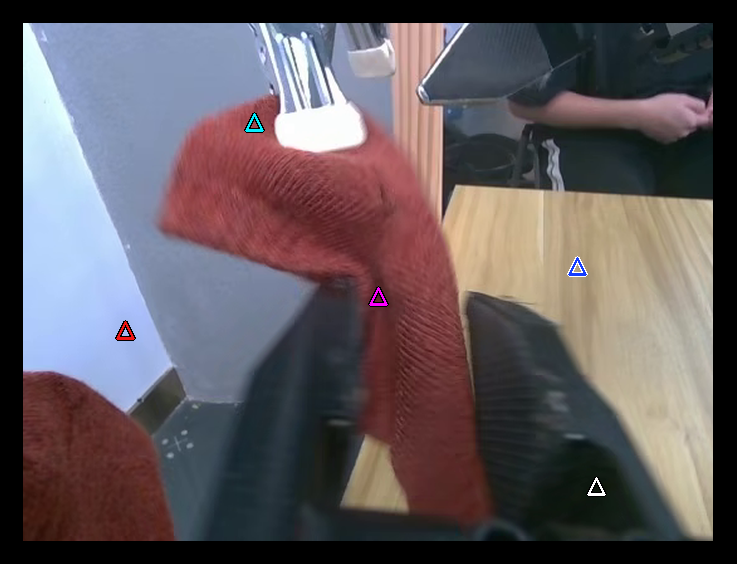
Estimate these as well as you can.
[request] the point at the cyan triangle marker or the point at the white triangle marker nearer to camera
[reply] The point at the white triangle marker.
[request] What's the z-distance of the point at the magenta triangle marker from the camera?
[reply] ~3.6 inches.
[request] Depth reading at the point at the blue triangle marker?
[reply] ~19.6 inches.
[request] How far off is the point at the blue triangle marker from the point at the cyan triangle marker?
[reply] ~18.3 inches.
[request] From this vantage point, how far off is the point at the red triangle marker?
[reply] ~36.9 inches.
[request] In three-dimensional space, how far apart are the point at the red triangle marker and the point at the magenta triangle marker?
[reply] ~38.0 inches.
